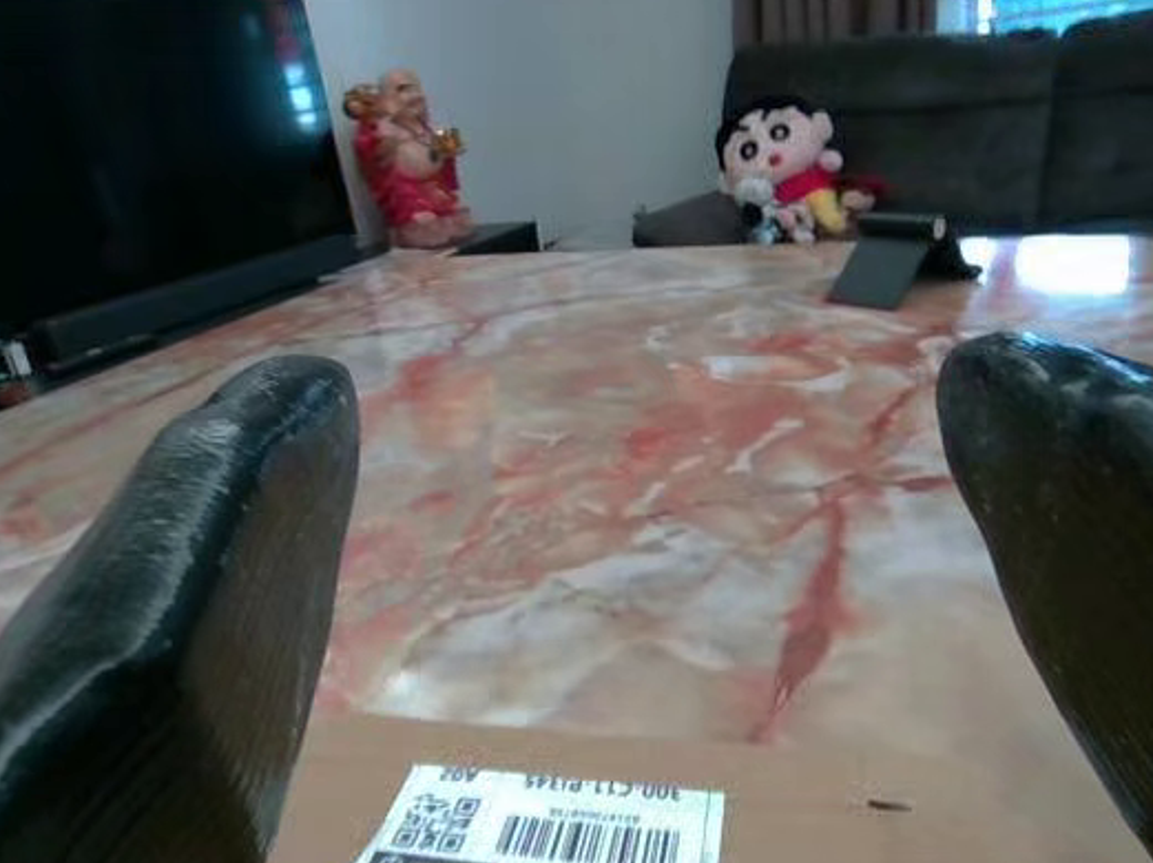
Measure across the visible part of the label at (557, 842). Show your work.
True size ~ 9.6 cm
Endpoints: (378, 831), (720, 853)
Size in pixels = sqrt((720 - 378)**2 + (853 - 831)**2) = 343 px
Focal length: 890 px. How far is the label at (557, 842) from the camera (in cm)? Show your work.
Depth = focal length * true size / size in pixels = 890 * 9.6 / 343 = 24.9 cm
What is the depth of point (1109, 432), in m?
0.071
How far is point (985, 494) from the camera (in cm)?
9.2
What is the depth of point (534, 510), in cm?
43.6
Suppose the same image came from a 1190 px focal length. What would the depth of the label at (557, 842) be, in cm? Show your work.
Depth = focal length * true size / size in pixels = 1190 * 9.6 / 343 = 33.3 cm
